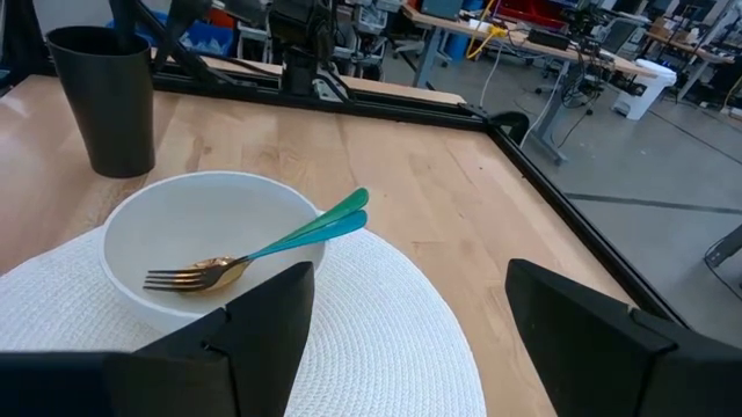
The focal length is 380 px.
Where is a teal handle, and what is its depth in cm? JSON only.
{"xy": [351, 221], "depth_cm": 28.2}
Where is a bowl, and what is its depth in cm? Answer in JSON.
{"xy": [215, 213], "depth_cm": 32.1}
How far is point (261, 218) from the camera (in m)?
0.33
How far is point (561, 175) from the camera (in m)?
2.67
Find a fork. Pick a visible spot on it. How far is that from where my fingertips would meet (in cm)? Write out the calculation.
Where the fingertips would meet: at (408, 274), depth ~ 10.9 cm
Fork: at (179, 279), depth ~ 28.7 cm
Ahead = object depth - fingertip depth = 28.7 - 10.9 = 17.8 cm
Right of the fingertips ~ -15.9 cm
Down from the fingertips ~ 3.5 cm
Total distance = sqrt(ahead**2 + right**2 + down**2) = sqrt(17.8**2 + (-15.9)**2 + 3.5**2) = 24.1 cm
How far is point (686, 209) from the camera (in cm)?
271.9
